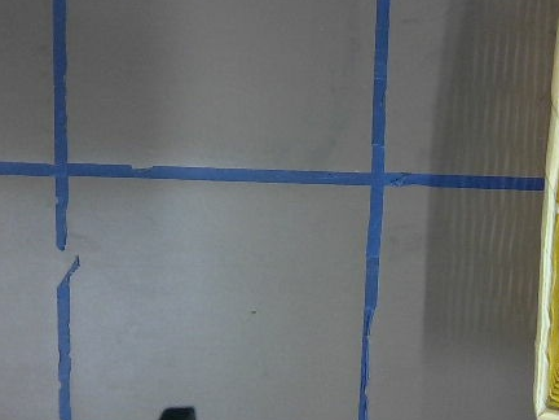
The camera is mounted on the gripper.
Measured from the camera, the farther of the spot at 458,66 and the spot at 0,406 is the spot at 0,406.
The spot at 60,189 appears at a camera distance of 0.48 metres.
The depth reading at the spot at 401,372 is 0.48 metres.
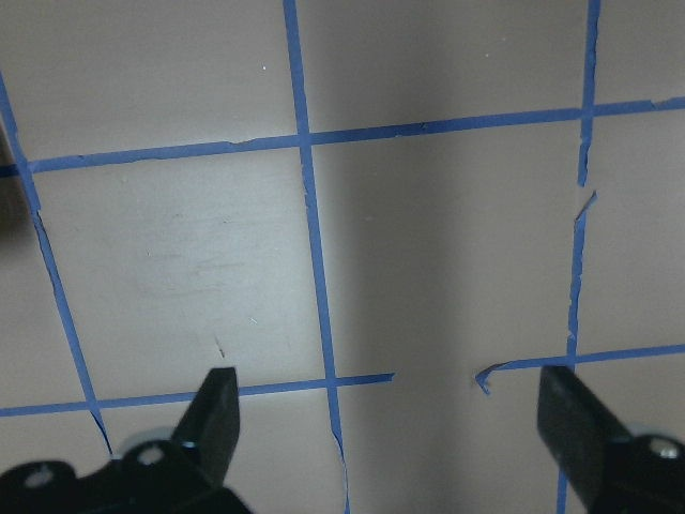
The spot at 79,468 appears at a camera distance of 0.51 metres.
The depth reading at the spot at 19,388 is 0.48 metres.
